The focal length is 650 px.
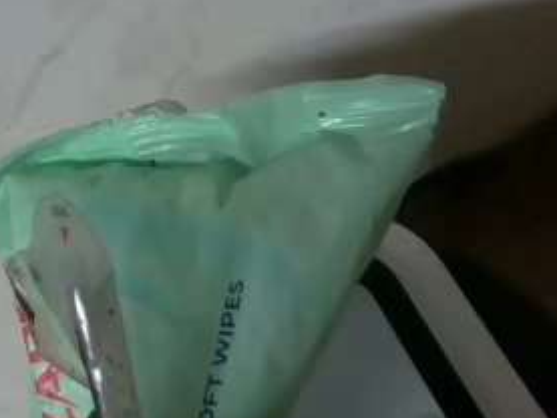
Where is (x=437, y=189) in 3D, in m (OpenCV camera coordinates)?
(0.055, -0.007, 0.244)

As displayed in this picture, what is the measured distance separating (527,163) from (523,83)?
0.087 ft

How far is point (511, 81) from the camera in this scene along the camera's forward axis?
212 mm

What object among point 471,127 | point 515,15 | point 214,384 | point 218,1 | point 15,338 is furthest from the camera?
point 15,338

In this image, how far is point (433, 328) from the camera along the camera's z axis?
0.128 meters

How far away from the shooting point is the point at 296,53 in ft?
0.614

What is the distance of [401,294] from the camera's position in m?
0.134

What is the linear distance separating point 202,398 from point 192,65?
0.125m

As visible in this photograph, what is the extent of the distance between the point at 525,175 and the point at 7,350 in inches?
9.05

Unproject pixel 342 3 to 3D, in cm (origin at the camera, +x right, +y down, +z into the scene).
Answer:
(1.6, -5.4, 17.8)

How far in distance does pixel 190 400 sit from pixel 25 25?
0.126m

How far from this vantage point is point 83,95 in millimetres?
183

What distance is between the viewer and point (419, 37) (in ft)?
0.631

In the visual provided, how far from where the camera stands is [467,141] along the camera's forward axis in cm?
23.0

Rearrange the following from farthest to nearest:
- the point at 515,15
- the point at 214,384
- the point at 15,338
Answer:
1. the point at 15,338
2. the point at 515,15
3. the point at 214,384

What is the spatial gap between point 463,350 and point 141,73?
0.364 ft

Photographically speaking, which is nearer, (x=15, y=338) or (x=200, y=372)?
(x=200, y=372)

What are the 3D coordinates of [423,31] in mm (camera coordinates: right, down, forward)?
(39, -49, 191)

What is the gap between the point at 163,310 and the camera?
0.255ft

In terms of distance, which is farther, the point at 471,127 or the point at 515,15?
the point at 471,127

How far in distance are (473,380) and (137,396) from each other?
70 millimetres

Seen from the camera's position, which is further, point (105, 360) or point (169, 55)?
point (169, 55)

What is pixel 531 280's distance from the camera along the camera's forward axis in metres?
0.208
